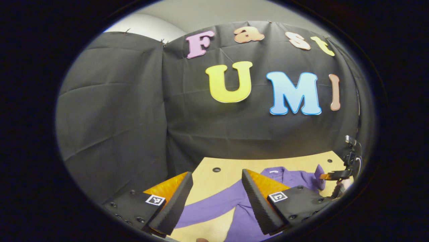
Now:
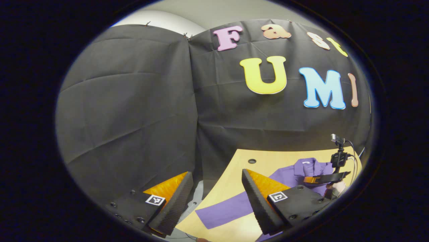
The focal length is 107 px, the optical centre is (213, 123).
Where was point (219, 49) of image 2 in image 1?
[188, 56]
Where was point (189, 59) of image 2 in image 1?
[161, 67]
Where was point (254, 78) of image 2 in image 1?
[218, 86]
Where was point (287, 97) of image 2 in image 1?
[253, 105]
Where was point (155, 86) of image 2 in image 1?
[124, 97]
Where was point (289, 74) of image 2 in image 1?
[256, 80]
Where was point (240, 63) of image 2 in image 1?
[206, 71]
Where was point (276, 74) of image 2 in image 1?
[240, 81]
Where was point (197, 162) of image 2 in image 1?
[170, 170]
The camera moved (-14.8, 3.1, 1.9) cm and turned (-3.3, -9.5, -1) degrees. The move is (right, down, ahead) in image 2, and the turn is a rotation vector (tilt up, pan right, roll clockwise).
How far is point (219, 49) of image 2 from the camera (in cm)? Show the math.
In image 1: (188, 56)
Lens distortion: too large to triangulate
Depth by eye: about 84.2 cm
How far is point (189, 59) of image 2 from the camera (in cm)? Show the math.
In image 1: (161, 67)
Lens distortion: too large to triangulate
Depth by eye: about 100.6 cm
